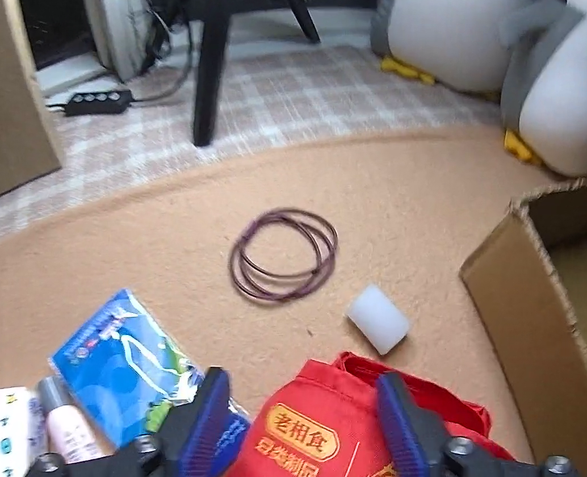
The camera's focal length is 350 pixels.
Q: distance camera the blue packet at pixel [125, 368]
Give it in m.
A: ~0.140 m
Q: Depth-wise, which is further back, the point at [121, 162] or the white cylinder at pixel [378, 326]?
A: the point at [121, 162]
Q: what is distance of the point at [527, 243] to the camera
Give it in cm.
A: ~12.7 cm
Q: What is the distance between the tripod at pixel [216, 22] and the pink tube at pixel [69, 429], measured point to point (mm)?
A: ~242 mm
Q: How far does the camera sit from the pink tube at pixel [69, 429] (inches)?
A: ~4.5 in
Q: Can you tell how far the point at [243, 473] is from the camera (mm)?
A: ~100 mm
